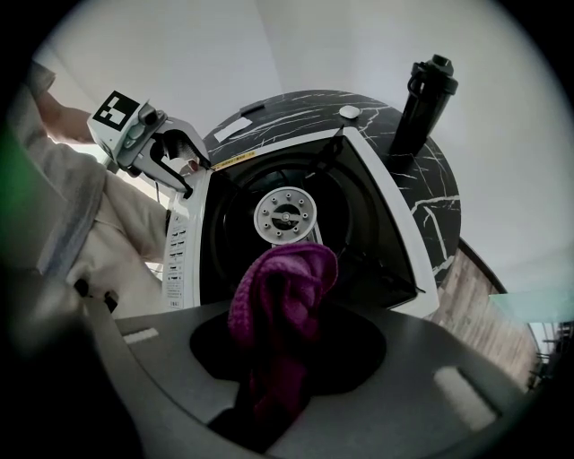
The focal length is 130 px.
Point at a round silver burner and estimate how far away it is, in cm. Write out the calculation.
Position in the image: (285, 214)
Edges: (254, 215), (316, 215)
Span in the image = 316 − 254 = 62 px
Actual span ≈ 6.4 cm
Distance = focal length × actual span / span in the image = 130 × 6.4 / 62 = 13.4 cm
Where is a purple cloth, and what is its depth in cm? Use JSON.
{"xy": [272, 323], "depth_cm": 7.2}
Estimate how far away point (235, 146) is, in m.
0.34
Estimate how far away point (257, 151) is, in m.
0.18
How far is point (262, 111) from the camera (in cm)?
39.2
